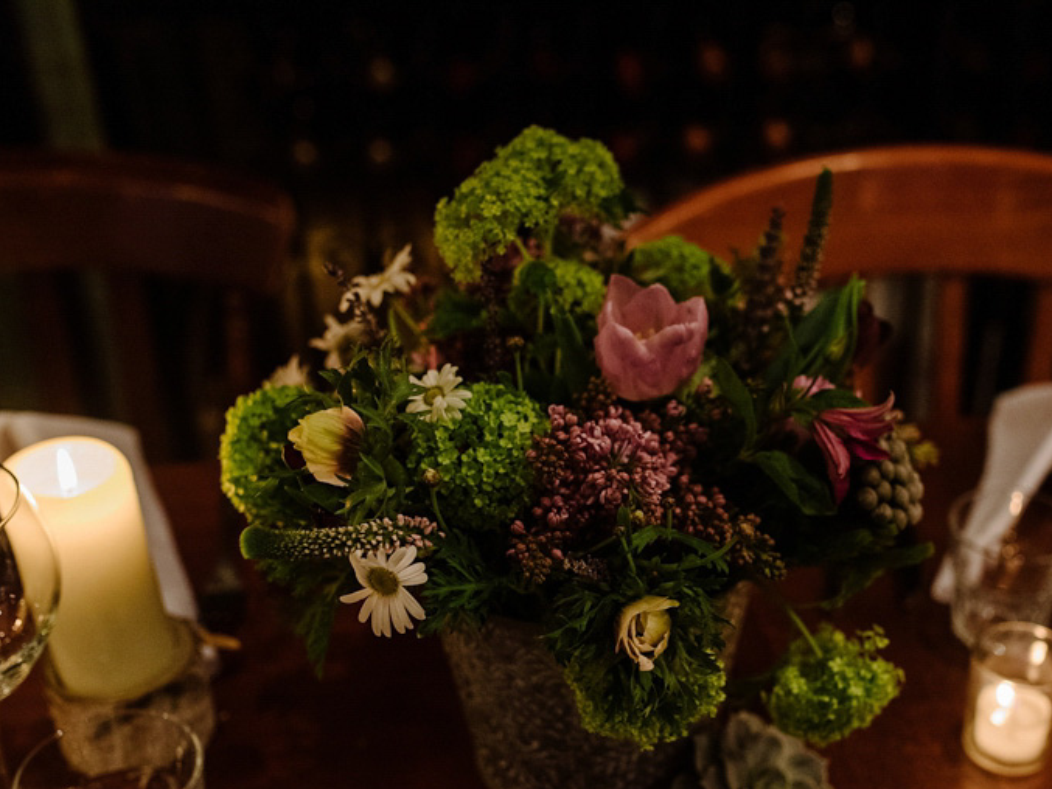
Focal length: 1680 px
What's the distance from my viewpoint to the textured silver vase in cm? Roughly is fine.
Approximately 70 cm

